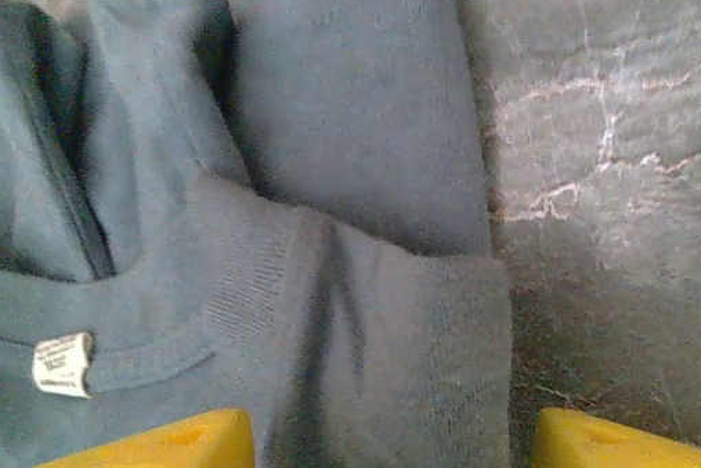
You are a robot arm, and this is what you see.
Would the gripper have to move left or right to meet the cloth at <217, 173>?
Left
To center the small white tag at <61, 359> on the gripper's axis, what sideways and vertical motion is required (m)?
Left: 0.096m and down: 0.029m
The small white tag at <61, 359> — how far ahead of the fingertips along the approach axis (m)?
~0.054m
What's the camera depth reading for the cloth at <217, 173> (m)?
~0.120m
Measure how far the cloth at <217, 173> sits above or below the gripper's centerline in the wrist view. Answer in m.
Up: 0.031m
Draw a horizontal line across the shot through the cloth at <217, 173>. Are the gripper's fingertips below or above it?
Below
